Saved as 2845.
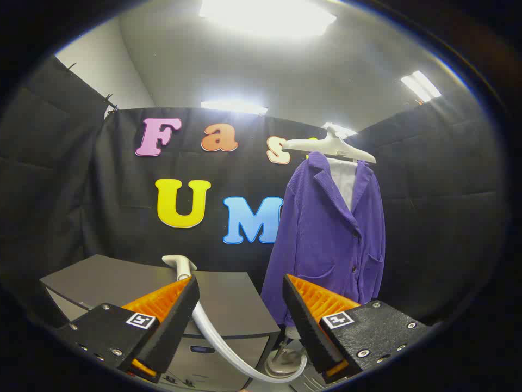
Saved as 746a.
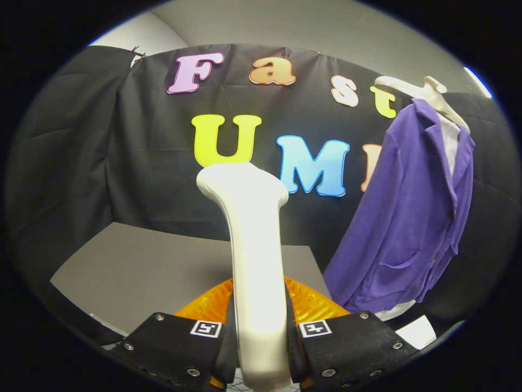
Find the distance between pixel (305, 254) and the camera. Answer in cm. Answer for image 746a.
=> 36.1
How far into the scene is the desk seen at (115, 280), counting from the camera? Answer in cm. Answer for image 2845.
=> 27.9
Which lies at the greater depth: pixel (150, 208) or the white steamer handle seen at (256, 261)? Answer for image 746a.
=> pixel (150, 208)
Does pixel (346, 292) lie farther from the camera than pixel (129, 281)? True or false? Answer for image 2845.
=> true
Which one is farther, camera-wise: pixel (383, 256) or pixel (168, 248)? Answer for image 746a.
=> pixel (168, 248)
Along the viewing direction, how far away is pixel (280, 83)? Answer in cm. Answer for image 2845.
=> 201.2
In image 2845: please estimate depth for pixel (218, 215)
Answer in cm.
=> 95.4
